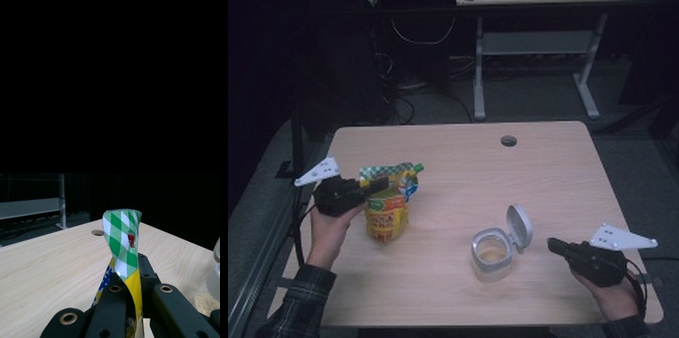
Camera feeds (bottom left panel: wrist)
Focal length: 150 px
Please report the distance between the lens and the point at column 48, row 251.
16.1 in or so.
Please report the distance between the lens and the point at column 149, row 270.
3.5 in or so.
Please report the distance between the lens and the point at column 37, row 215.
83.8 in or so.
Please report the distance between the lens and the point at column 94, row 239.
19.6 in or so.
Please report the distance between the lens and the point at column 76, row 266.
14.5 in or so.
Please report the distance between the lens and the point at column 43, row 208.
68.1 in or so.
